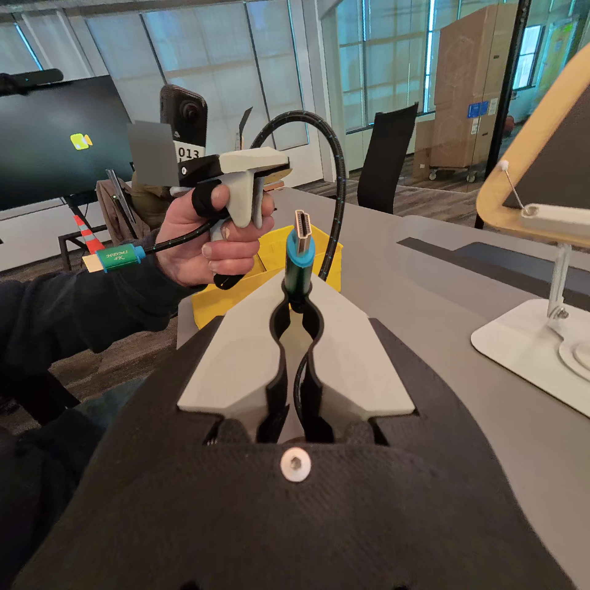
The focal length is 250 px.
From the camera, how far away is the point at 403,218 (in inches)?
31.49

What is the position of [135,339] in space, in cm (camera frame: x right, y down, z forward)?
(-114.4, 32.0, 177.1)

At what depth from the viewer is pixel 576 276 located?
0.41 meters

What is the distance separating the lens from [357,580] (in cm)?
3.7

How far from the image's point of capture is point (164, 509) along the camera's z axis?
4.3cm

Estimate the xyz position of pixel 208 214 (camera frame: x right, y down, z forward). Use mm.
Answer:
(-81, -75, 230)

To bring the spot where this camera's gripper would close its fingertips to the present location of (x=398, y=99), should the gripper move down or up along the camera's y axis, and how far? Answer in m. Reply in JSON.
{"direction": "up", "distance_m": 3.909}

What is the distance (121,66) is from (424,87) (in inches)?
208.91

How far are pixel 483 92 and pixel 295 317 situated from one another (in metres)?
3.87

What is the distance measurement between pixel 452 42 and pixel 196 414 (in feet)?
14.27

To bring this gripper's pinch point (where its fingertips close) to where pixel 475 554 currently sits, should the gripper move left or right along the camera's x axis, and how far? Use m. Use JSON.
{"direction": "right", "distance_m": 0.028}

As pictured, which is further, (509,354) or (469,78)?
(469,78)

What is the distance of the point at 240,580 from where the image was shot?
37mm

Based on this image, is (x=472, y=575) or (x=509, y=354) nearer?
(x=472, y=575)

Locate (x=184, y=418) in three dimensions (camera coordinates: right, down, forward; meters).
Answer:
(-0.027, 0.031, 0.062)

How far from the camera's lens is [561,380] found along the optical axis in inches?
10.85

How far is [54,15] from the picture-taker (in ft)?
9.79

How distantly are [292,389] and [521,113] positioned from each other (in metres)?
6.32

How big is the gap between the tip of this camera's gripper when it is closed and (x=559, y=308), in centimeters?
38.4

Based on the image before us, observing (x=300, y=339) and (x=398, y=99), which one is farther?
(x=398, y=99)

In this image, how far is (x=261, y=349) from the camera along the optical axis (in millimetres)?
81

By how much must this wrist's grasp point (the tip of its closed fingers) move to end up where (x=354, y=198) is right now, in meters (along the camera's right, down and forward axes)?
(0.896, -1.433, 3.580)

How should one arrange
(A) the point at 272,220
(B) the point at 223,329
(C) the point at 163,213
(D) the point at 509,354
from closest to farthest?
1. (B) the point at 223,329
2. (A) the point at 272,220
3. (D) the point at 509,354
4. (C) the point at 163,213

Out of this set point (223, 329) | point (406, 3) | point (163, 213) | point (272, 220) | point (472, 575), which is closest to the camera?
point (472, 575)

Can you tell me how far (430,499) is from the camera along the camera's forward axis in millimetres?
45

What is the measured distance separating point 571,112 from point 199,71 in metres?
5.33

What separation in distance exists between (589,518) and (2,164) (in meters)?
4.32
